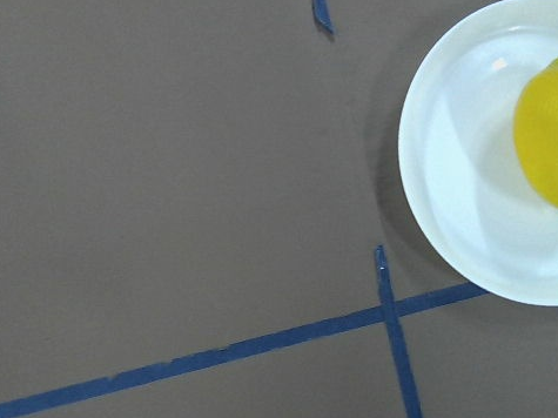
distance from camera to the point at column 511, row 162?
Around 331 millimetres.
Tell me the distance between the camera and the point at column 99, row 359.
Estimated at 317 millimetres.
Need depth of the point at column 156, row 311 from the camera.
Around 321 millimetres.
